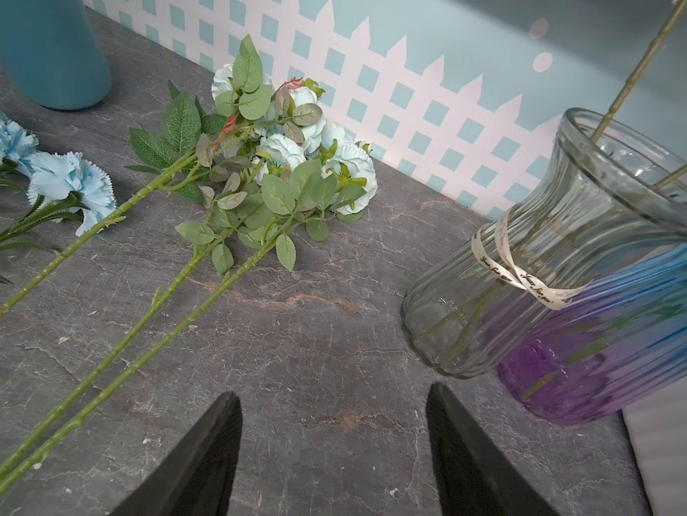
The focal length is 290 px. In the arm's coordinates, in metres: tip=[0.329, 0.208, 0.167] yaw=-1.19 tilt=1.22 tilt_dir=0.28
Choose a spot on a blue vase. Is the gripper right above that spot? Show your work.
Blue vase: at (39, 35)
Where the gripper would land: (271, 480)
Gap right in the picture ≈ -0.285 m
Gap up in the picture ≈ 0.304 m
Picture right, in the arm's axes = (cos(yaw), sin(yaw)) = (cos(-1.19), sin(-1.19)) = (0.372, -0.928)
Picture up, in the arm's axes = (-sin(yaw), cos(yaw)) = (0.928, 0.372)
Move = gap right × picture right + gap up × picture up = -0.285 × (0.372, -0.928) + 0.304 × (0.928, 0.372) = (0.176, 0.378) m
Goal = tip + move = (0.329, 0.208) + (0.176, 0.378) = (0.505, 0.586) m
Length of the move = √(0.176² + 0.378²) = 0.417 m
Lined up (within 0.02 m)? 0.417 ≥ 0.02, so no
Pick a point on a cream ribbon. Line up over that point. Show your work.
Cream ribbon: at (554, 298)
Where the gripper would land: (271, 480)
Gap right in the picture ≈ 0.166 m
Gap up in the picture ≈ 0.086 m
Picture right, in the arm's axes = (cos(yaw), sin(yaw)) = (cos(-1.19), sin(-1.19)) = (0.372, -0.928)
Picture up, in the arm's axes = (-sin(yaw), cos(yaw)) = (0.928, 0.372)
Move = gap right × picture right + gap up × picture up = 0.166 × (0.372, -0.928) + 0.086 × (0.928, 0.372) = (0.142, -0.122) m
Goal = tip + move = (0.329, 0.208) + (0.142, -0.122) = (0.471, 0.086) m
Length of the move = √(0.142² + (-0.122)²) = 0.187 m
Lined up before the move (within 0.02 m)? 0.187 ≥ 0.02, so no
